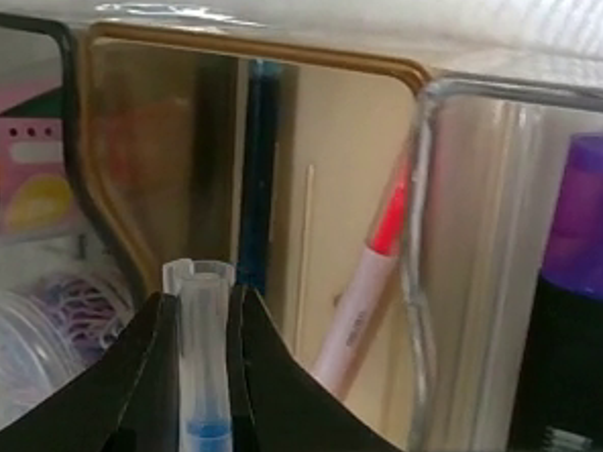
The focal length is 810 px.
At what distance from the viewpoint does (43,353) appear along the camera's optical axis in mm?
224

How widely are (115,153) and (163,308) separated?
0.069 m

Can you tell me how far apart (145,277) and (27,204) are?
0.035 meters

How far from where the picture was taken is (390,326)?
0.227 metres

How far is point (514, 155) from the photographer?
0.196 meters

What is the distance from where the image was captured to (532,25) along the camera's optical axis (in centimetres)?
18.9

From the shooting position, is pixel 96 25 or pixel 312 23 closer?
pixel 96 25

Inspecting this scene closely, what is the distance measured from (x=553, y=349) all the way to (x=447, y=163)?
0.051 meters

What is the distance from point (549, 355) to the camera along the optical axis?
0.188m

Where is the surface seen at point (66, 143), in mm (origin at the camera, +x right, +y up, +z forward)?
(-53, 19, 179)

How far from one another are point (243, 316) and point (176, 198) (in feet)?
0.343

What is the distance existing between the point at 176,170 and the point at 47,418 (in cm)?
14.3

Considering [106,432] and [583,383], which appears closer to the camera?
[106,432]

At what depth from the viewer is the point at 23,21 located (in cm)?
17.6

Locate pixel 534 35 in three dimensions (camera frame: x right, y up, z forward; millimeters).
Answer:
(54, 44, 190)

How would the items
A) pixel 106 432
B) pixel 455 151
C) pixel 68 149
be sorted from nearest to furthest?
pixel 106 432
pixel 68 149
pixel 455 151

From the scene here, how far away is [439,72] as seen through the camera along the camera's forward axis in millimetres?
134

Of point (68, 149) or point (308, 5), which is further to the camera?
point (308, 5)

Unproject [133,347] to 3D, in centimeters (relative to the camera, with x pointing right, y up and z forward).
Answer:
(-2.4, -1.7, 11.2)

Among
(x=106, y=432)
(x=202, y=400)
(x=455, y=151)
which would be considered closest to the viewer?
(x=106, y=432)

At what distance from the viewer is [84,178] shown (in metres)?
0.183

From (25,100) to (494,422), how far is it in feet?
0.479

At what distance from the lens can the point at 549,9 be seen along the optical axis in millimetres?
187
